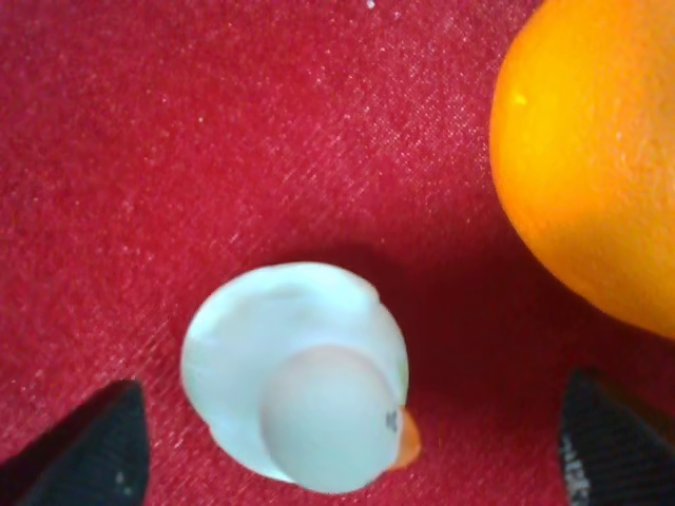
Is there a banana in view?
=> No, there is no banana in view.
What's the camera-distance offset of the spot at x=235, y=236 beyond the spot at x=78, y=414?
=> 4.1 centimeters
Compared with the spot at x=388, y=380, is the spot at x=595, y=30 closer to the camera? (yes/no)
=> Yes
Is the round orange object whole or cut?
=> The visible part looks whole.
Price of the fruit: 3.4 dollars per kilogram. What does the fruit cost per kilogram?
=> The fruit costs 3.4 dollars per kilogram.
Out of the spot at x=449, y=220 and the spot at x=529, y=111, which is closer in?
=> The spot at x=529, y=111
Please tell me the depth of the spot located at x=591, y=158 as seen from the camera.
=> 9.3 centimeters
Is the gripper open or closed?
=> It is open.
